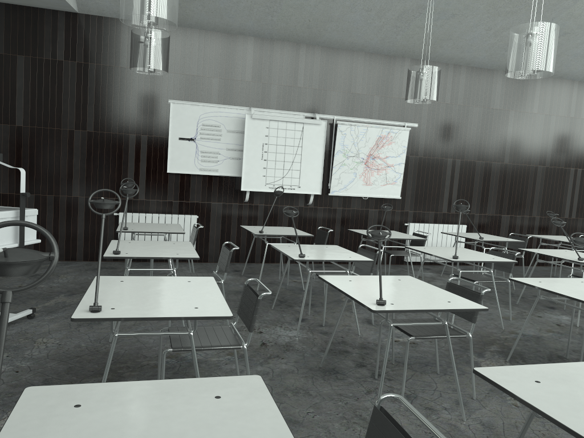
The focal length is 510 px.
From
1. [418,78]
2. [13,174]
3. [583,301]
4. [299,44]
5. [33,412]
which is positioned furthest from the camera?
[299,44]

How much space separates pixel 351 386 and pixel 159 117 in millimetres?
4956

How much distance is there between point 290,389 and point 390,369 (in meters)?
0.83

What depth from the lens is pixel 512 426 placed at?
2837mm

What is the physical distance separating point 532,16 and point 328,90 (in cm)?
293

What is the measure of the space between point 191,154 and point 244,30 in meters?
1.89

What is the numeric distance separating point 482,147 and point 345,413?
657 cm

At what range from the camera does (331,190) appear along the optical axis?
764 cm

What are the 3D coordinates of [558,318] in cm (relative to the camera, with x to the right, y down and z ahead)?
(279, 104, 530)

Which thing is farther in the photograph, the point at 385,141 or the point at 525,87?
the point at 525,87

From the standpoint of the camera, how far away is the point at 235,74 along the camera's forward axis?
719 cm

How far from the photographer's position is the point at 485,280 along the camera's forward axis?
195 inches

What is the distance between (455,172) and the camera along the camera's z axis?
8.26 m

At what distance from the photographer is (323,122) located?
7345mm

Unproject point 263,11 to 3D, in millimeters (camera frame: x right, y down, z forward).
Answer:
(-378, -2730, 6642)

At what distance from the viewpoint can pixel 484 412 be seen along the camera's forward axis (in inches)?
118

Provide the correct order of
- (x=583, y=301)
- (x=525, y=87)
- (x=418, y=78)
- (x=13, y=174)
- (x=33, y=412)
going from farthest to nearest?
(x=525, y=87)
(x=13, y=174)
(x=418, y=78)
(x=583, y=301)
(x=33, y=412)

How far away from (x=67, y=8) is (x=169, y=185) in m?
2.53

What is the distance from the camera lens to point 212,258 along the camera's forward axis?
7.34 metres

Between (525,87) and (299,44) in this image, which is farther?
(525,87)

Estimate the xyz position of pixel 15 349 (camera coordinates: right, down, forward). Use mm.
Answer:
(-1934, 910, 3533)

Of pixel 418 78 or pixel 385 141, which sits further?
pixel 385 141

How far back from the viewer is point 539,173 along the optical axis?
8.71 metres
